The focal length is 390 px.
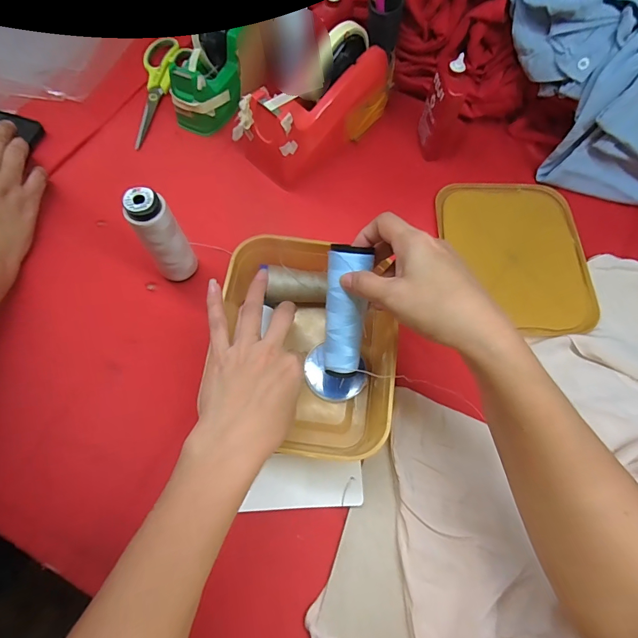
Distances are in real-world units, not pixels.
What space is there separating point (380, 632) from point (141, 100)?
2.131ft

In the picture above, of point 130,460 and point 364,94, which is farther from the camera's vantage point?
point 364,94

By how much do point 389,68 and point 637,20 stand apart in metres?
0.25

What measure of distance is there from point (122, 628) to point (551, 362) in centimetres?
42.0

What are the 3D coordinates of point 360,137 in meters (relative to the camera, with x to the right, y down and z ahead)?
(0.055, -0.240, 0.513)

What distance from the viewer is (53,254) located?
1.387ft

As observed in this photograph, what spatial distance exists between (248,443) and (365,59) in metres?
0.43

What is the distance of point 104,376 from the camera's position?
39.1 cm

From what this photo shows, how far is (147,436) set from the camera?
39.2 cm

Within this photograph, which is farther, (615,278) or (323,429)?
(615,278)

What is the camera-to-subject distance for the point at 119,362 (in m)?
0.40

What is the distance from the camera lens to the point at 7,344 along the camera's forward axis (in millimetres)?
374

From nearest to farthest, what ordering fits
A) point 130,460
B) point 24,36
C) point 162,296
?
1. point 130,460
2. point 162,296
3. point 24,36

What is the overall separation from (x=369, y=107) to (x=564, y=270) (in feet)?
1.01

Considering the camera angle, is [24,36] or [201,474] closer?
[201,474]

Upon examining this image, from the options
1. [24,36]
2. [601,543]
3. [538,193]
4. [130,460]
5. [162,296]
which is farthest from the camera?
[24,36]

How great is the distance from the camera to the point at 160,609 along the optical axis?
8.51 inches

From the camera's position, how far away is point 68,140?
0.49 m

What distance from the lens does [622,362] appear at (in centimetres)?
40.4

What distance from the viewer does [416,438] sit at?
1.232 feet

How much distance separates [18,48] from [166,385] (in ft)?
1.72

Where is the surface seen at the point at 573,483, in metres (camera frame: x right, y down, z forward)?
(0.156, 0.101, 0.238)

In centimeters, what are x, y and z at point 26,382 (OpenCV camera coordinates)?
(-27.7, 6.1, 36.8)
